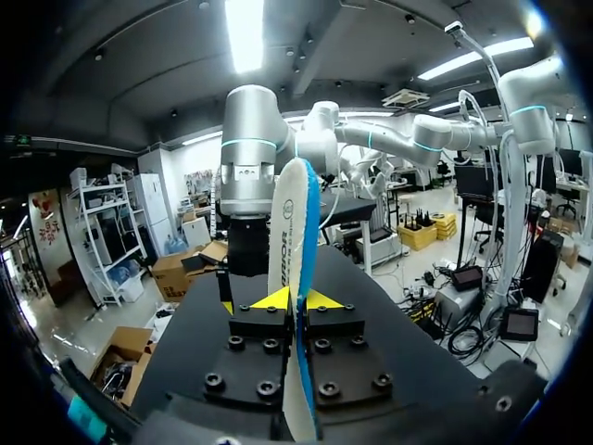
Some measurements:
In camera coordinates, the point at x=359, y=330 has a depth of 7 cm.
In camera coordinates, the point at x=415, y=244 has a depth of 203 cm.
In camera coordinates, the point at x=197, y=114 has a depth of 380 cm.
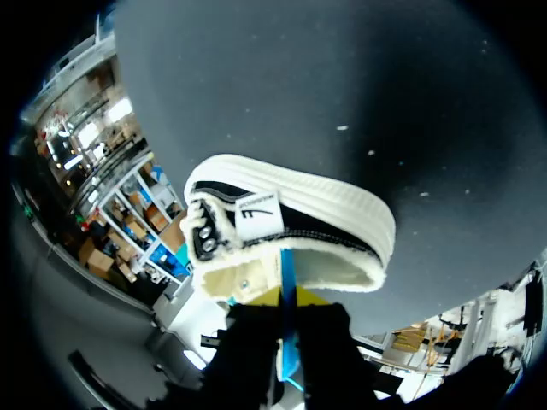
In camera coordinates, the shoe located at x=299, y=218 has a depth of 12 cm.
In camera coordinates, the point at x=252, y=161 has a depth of 16 cm.
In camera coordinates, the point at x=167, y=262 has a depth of 271 cm.
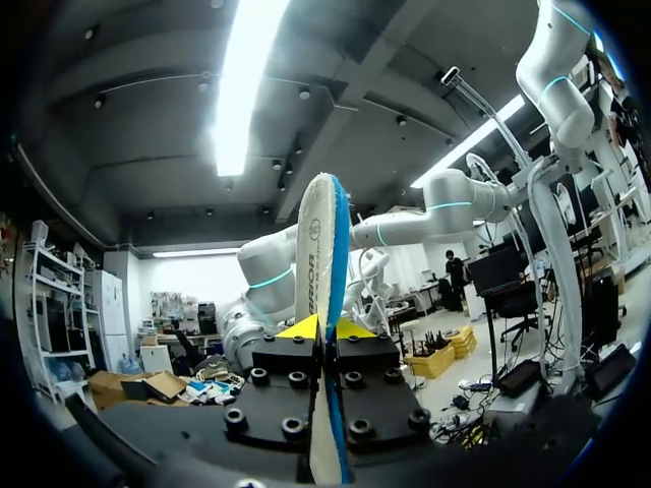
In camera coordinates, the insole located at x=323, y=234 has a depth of 11 cm.
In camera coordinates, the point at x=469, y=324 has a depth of 282 cm.
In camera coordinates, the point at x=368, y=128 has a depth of 304 cm.
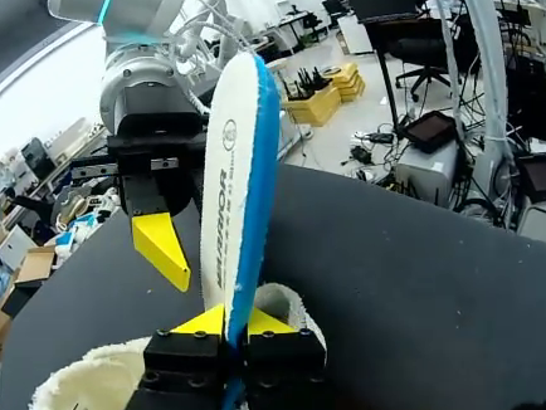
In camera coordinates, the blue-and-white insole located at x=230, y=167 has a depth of 9 cm.
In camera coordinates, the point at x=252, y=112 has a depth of 8 cm.
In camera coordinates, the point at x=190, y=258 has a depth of 29 cm.
